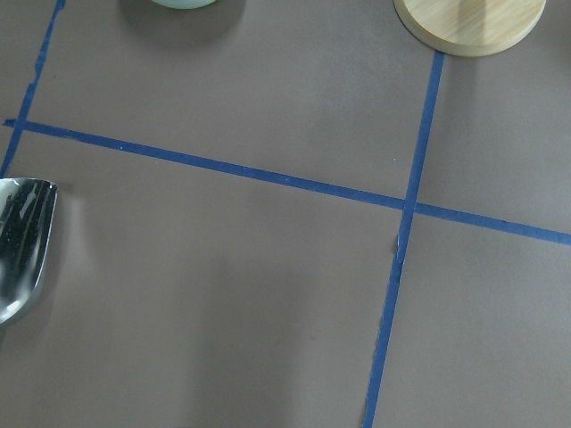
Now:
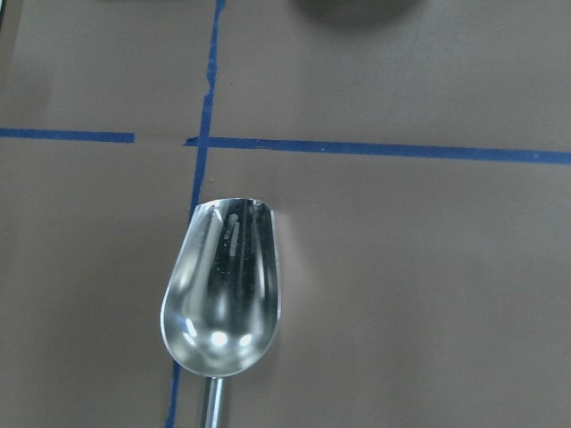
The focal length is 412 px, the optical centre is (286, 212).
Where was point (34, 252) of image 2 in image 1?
out of view
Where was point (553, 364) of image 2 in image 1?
[270, 354]
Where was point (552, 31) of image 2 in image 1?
[321, 81]
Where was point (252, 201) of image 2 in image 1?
[49, 183]
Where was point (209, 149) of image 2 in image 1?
[23, 132]
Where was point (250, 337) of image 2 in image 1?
[17, 304]
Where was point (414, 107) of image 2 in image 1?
[203, 124]
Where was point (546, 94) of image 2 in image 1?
[306, 132]
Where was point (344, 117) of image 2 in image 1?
[145, 123]
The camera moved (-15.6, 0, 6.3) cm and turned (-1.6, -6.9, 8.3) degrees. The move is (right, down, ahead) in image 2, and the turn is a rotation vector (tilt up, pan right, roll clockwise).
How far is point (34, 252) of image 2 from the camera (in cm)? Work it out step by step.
Match in image 1: out of view, so can't triangulate
Depth by eye ≈ 41.5 cm
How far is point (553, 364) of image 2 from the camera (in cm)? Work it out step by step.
Match in image 1: (270, 354)
Lens distortion: small
With the camera's turn undone = (270, 354) rotated by (1.6, 6.9, -8.3) degrees = (339, 339)
Parallax in x = 339 − 553 = -214 px
Pixels from centre = 339 − 286 = 53 px
Depth = (focal length × move right − pixels from centre × move ahead) ÷ parallax = (412 × (-15.6) − 53 × 6.3) ÷ (-214) = (-6427.2 − 333.9) ÷ (-214) = -6761.1 ÷ (-214) = 31.6 cm
